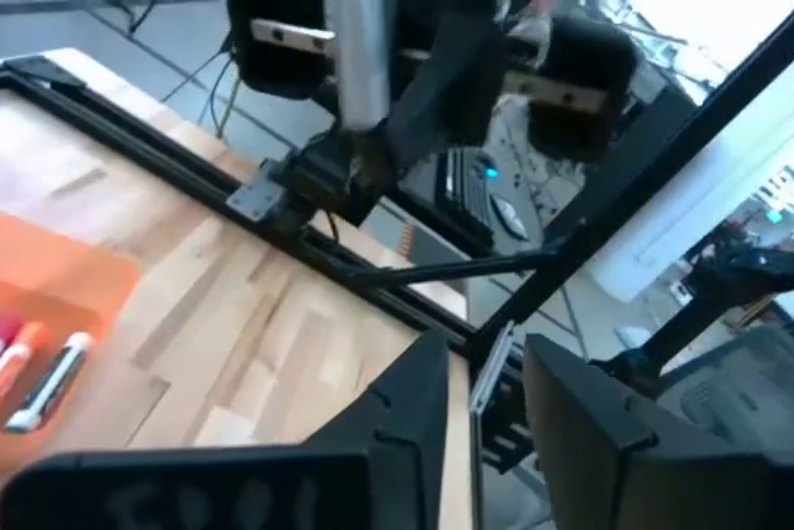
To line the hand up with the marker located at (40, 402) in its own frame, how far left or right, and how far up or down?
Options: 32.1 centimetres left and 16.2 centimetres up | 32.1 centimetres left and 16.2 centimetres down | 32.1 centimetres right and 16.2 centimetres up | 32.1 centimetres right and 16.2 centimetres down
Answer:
32.1 centimetres left and 16.2 centimetres down
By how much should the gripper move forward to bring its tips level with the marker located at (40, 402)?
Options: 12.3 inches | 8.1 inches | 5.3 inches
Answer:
8.1 inches
